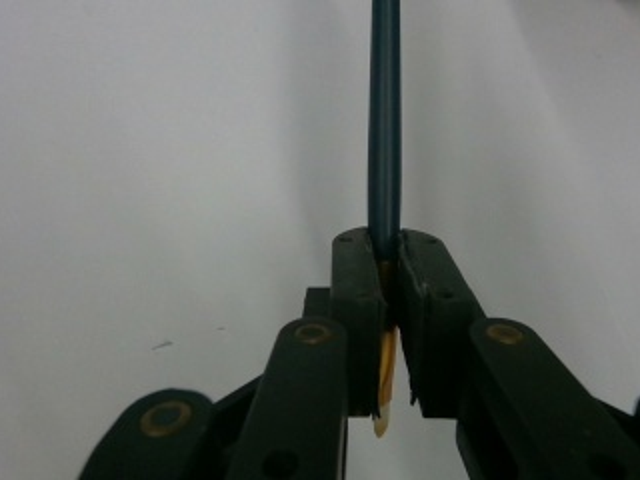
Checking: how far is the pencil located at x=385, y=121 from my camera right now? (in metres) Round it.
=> 0.08
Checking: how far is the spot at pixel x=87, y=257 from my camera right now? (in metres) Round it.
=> 0.14
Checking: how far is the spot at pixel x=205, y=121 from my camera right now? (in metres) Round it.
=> 0.14
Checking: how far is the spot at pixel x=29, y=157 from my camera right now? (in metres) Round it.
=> 0.14
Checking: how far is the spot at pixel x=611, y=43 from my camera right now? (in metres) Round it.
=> 0.15
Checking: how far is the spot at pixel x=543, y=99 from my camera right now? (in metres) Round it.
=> 0.15
